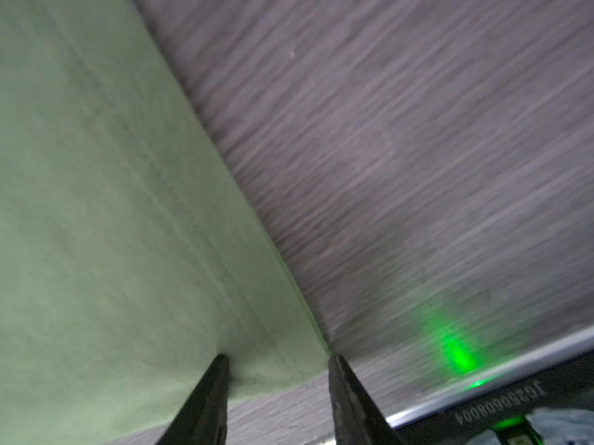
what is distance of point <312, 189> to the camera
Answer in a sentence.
The scene depth at point <312, 189> is 65 mm.
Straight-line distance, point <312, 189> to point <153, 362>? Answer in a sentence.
Point <312, 189> and point <153, 362> sit about 81 mm from each other.
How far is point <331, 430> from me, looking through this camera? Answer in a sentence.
From where the picture was taken, point <331, 430> is about 117 mm away.
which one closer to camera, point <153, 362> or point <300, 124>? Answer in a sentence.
Of point <153, 362> and point <300, 124>, nearest the camera position is point <300, 124>.
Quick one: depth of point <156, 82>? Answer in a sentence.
In this image, the depth of point <156, 82> is roughly 50 mm.
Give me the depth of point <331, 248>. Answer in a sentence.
The distance from the camera to point <331, 248> comes out to 74 mm.
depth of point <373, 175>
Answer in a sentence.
In camera coordinates, point <373, 175> has a depth of 64 mm.
